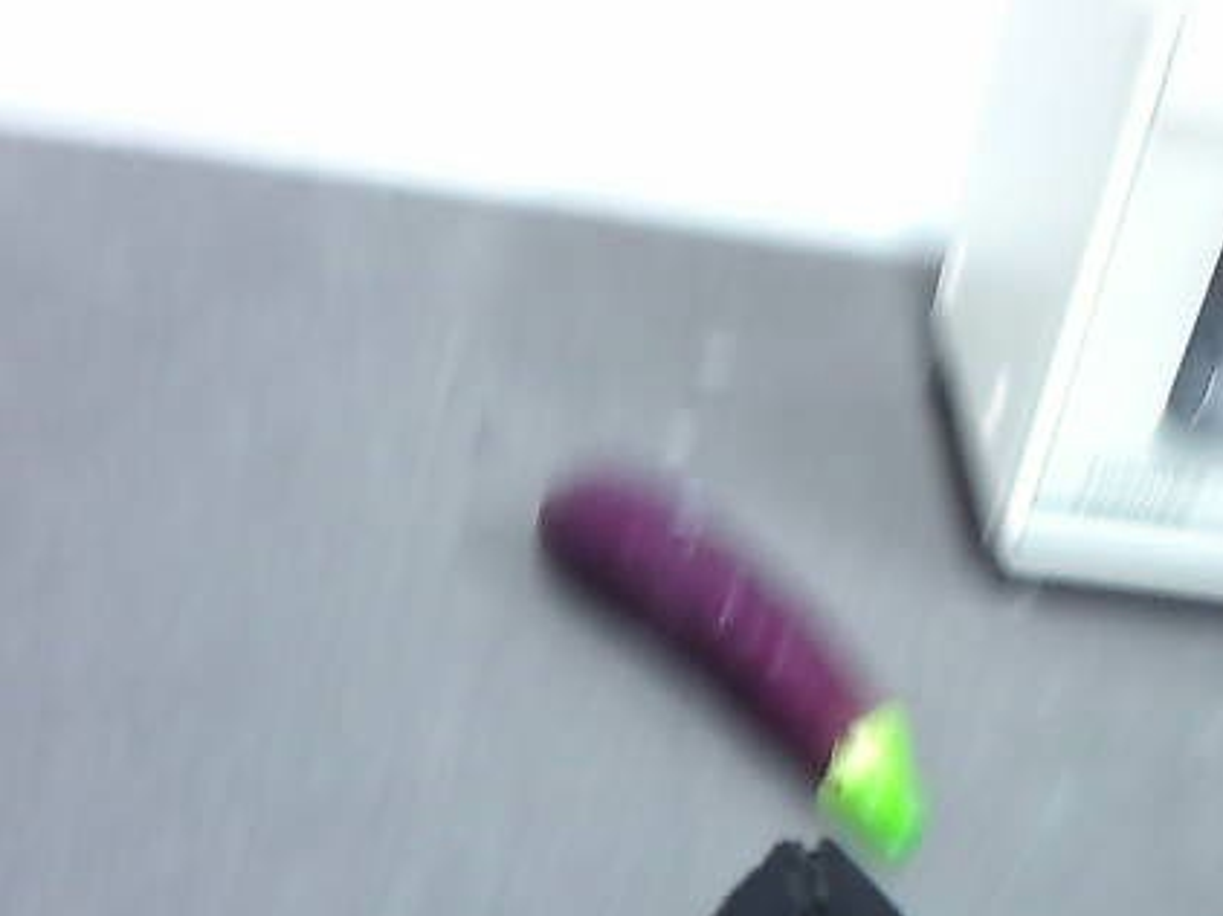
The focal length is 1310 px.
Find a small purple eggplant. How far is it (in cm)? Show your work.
Pixel: (717, 621)
Opposite edges: (716, 688), (795, 600)
Apparent size = √((795 − 716)² + (688 − 600)²) = 118 px
True size ≈ 3.5 cm
Distance from the camera = focal length × true size ÷ apparent size = 1310 × 3.5 ÷ 118 = 38.9 cm
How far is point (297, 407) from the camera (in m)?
0.50
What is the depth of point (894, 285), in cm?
71.6
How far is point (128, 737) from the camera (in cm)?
34.7
